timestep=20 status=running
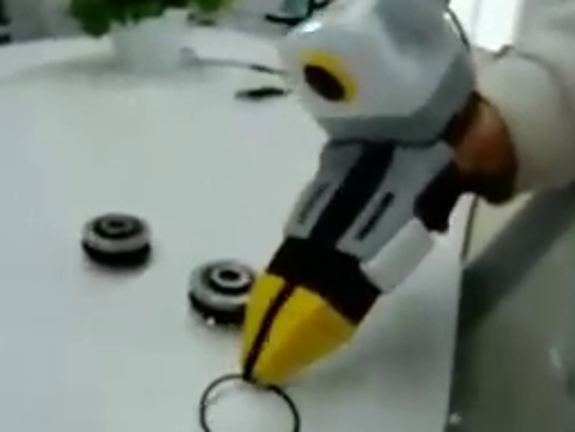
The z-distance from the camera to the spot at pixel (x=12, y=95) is 605 millimetres.
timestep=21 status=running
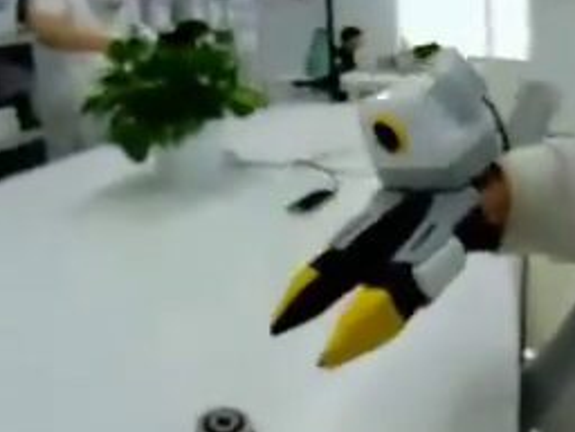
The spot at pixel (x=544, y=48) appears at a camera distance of 4347 millimetres.
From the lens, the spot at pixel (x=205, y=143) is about 920 millimetres away.
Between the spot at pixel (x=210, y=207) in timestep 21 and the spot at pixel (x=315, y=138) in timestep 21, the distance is 593 millimetres.
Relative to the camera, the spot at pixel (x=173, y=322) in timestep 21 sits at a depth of 474 millimetres.
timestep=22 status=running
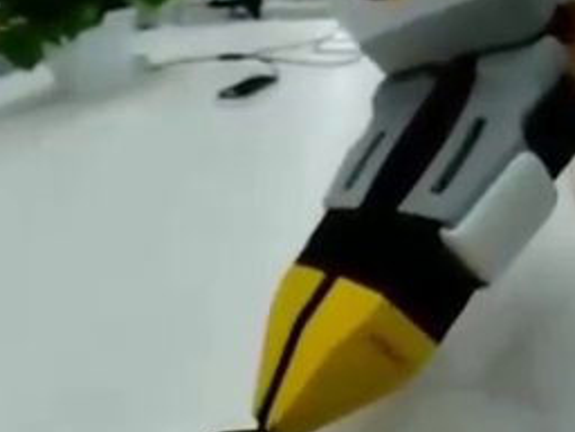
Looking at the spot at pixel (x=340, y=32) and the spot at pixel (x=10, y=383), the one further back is the spot at pixel (x=340, y=32).
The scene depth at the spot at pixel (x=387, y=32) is 148 millimetres.
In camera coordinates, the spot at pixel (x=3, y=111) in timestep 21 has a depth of 2290 millimetres.
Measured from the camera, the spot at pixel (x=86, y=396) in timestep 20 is 182 millimetres away.
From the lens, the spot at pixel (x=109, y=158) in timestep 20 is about 426 millimetres away.
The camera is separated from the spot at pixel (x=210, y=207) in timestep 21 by 804 millimetres.
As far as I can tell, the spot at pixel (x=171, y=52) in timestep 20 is 884 millimetres from the camera.
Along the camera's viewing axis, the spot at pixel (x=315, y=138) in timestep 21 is 1320 millimetres out.
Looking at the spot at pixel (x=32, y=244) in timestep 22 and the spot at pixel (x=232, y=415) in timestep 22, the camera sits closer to the spot at pixel (x=232, y=415) in timestep 22.
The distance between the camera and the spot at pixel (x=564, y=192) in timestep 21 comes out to 289 millimetres.
